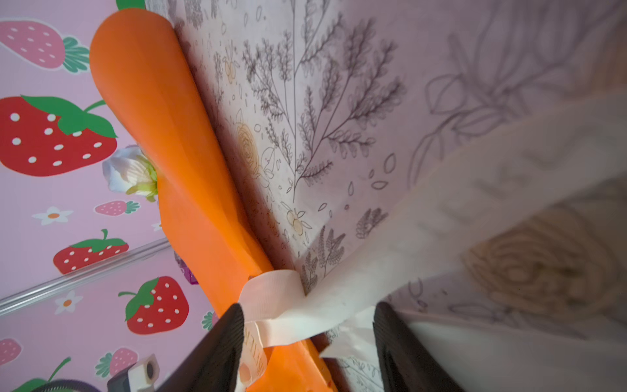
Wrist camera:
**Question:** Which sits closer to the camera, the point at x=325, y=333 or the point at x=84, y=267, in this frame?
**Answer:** The point at x=325, y=333

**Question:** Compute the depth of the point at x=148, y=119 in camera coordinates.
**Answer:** 18 cm

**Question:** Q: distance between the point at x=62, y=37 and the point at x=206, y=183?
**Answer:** 40 cm

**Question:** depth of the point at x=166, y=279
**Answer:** 79 cm

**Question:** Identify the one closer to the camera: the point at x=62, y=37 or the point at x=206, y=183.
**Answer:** The point at x=206, y=183

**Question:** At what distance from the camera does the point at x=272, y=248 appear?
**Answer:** 19 cm

